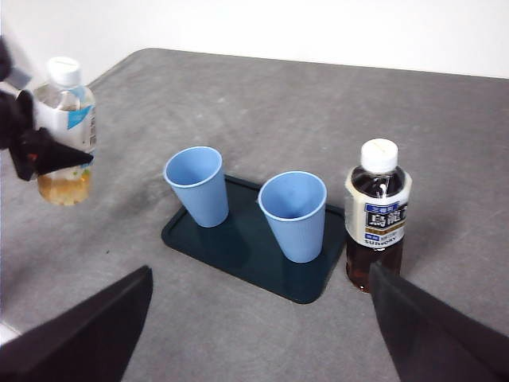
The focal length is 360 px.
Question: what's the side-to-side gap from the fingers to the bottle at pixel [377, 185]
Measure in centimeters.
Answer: Right by 10.8 cm.

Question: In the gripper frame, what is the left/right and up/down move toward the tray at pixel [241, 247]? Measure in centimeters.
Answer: Left by 2.8 cm / down by 19.4 cm.

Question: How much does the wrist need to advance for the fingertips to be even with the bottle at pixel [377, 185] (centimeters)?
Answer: 20.8 cm.

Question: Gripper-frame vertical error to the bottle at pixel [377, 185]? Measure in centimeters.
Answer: Down by 4.5 cm.

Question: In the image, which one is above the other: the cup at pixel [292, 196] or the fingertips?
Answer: The cup at pixel [292, 196].

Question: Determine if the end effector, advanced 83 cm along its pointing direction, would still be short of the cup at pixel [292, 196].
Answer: No.

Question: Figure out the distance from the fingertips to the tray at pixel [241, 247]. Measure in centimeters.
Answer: 40.3 cm.

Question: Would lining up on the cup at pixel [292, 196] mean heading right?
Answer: Yes.

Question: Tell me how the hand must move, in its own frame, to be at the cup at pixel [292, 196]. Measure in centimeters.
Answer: Right by 4.2 cm / down by 11.2 cm / forward by 34.2 cm.

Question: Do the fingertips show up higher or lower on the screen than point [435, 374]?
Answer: Higher.

